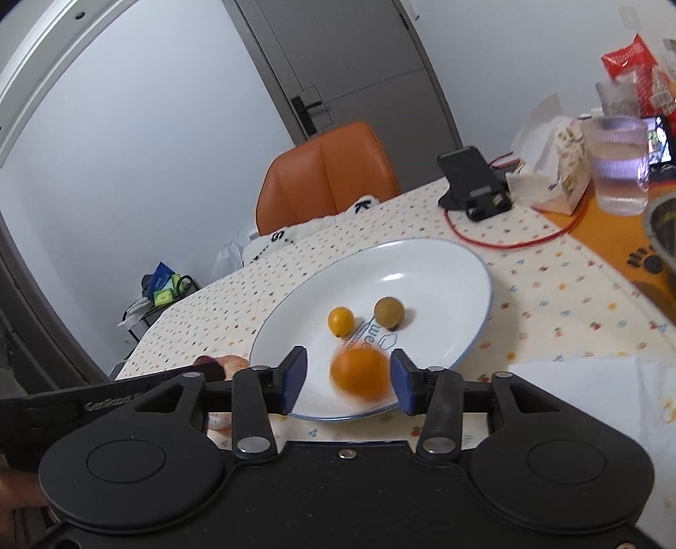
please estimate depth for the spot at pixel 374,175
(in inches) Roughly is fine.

29 in

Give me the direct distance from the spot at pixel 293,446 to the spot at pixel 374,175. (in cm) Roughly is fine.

75 cm

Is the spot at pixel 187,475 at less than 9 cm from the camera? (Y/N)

Y

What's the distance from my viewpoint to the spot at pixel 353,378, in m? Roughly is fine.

0.16 m

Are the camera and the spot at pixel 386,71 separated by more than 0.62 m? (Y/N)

Y

